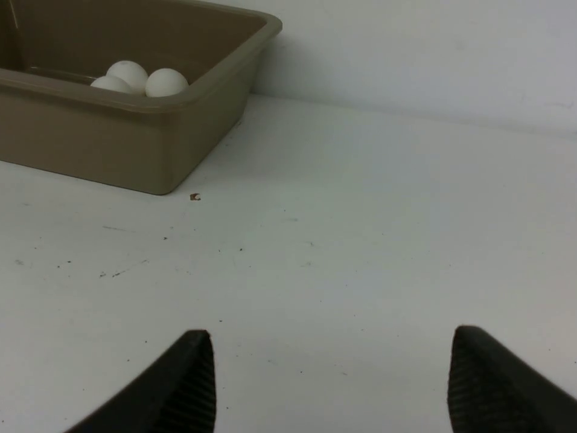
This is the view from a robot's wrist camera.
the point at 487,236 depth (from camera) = 41.0 cm
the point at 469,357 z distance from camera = 10.2 cm
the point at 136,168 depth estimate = 41.1 cm
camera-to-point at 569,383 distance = 30.0 cm
